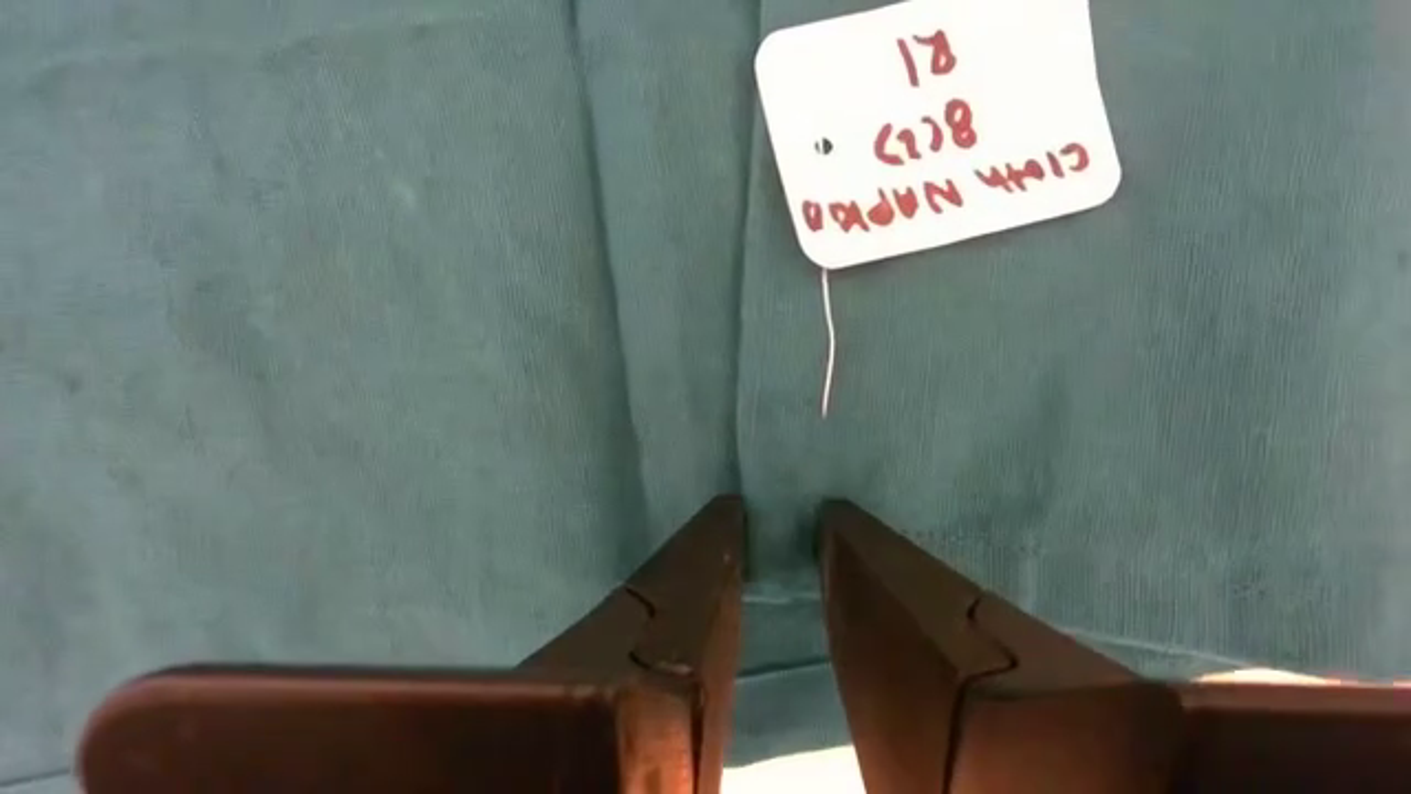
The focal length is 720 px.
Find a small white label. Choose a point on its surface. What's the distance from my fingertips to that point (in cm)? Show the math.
Where the fingertips would meet: at (778, 530), depth ≈ 11.0 cm
Small white label: at (933, 95), depth ≈ 10.6 cm
Ahead = object depth − fingertip depth = 10.6 − 11.0 = -0.4 cm
Right of the fingertips ≈ 2.3 cm
Down from the fingertips ≈ -6.5 cm
Straight-line distance = √(ahead² + right² + down²) = √((-0.4)² + 2.3² + (-6.5)²) = 6.9 cm
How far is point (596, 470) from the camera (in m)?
0.110
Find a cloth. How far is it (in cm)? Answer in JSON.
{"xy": [413, 312], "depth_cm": 10.6}
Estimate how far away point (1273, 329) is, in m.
0.108
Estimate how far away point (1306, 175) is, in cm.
10.7
